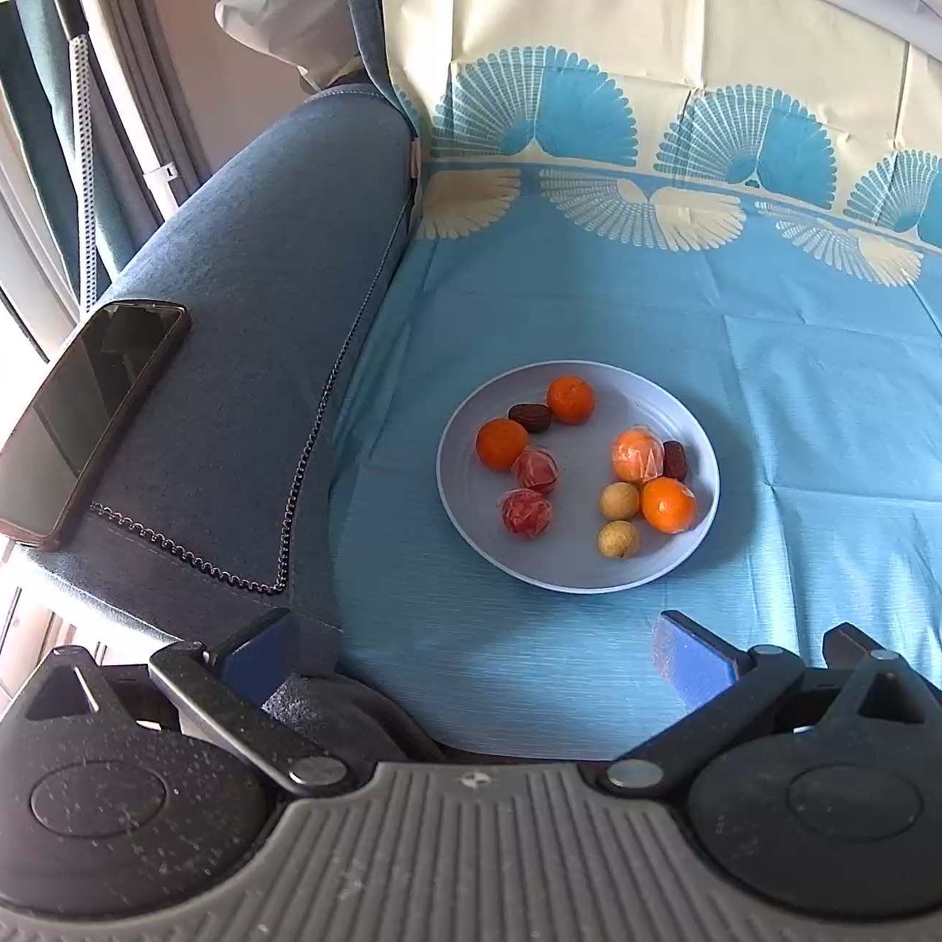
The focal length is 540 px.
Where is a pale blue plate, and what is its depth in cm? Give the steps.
Pixel: (703, 464)
Opposite edges: (436, 477), (719, 477)
Size in pixels = 719 − 436 = 283 px
True size ≈ 20.0 cm
Distance = focal length × true size / size in pixels = 540 × 20.0 / 283 = 38.2 cm
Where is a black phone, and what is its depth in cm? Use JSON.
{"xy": [87, 417], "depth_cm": 22.9}
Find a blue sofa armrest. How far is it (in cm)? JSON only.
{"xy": [264, 305], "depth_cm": 33.5}
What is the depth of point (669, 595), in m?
0.335
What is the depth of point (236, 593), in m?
0.259
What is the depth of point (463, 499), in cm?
36.5
